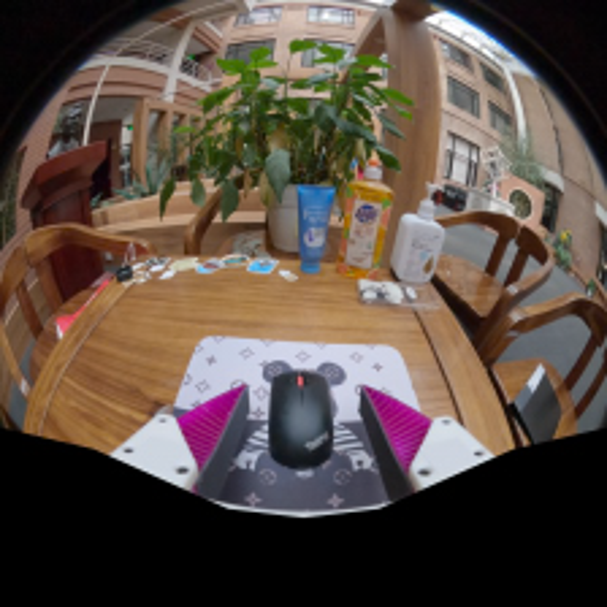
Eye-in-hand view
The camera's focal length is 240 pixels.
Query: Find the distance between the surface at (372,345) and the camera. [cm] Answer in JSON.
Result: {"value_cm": 29.3}
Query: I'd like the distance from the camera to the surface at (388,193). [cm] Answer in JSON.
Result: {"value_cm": 34.0}
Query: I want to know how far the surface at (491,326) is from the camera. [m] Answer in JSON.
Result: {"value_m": 0.553}
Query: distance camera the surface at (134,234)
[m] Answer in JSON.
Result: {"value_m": 1.335}
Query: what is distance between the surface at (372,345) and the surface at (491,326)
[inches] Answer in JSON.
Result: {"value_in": 21.8}
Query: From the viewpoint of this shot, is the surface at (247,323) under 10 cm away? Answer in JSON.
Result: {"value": false}
